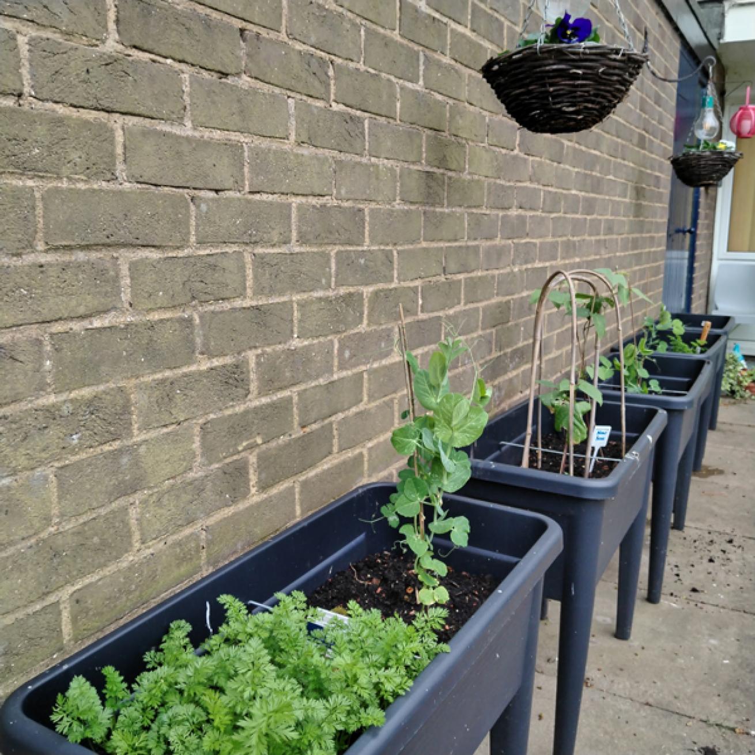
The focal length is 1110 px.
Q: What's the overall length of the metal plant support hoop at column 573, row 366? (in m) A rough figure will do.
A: 0.38
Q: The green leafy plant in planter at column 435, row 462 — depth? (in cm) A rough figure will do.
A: 169
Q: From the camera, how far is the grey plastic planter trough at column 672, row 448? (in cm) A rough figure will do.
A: 246
